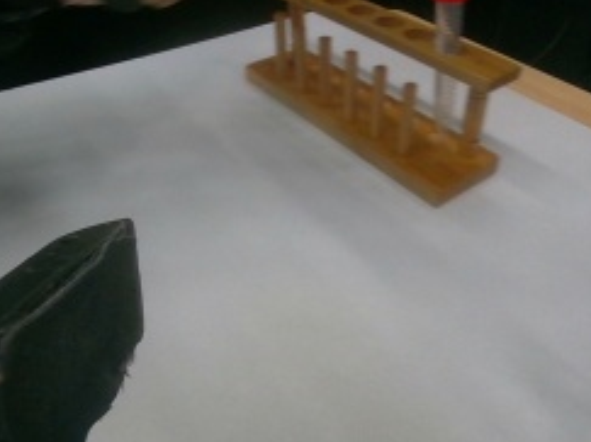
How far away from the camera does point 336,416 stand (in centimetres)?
24.7

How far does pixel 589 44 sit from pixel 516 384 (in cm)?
148.7

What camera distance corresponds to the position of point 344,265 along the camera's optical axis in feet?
1.047

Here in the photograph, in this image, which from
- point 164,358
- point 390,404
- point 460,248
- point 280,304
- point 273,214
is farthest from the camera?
point 273,214

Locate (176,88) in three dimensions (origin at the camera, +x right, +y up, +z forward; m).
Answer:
(-0.108, 0.122, 0.491)

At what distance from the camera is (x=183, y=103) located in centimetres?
47.3

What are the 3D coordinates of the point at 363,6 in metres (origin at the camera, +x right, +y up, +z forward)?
(0.054, 0.170, 0.410)

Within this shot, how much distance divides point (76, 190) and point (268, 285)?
0.546 ft

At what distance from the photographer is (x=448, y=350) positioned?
27.1cm

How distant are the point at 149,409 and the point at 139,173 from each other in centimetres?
19.2

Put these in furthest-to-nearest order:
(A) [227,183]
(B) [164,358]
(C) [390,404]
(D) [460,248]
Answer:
(A) [227,183] > (D) [460,248] > (B) [164,358] > (C) [390,404]

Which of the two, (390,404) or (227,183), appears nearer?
(390,404)

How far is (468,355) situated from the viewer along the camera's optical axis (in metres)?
0.268

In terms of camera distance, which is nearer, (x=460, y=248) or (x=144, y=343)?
(x=144, y=343)

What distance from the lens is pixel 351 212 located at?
1.164 ft

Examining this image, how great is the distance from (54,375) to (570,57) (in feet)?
5.501

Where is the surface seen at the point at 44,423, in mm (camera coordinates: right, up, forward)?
(-30, -25, 67)

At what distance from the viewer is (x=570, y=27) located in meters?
1.402

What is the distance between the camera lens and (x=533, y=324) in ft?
0.920

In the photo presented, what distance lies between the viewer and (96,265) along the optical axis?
3.04 inches

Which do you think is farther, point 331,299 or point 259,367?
point 331,299

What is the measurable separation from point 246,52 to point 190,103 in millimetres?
112

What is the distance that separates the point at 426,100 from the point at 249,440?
33.4 centimetres
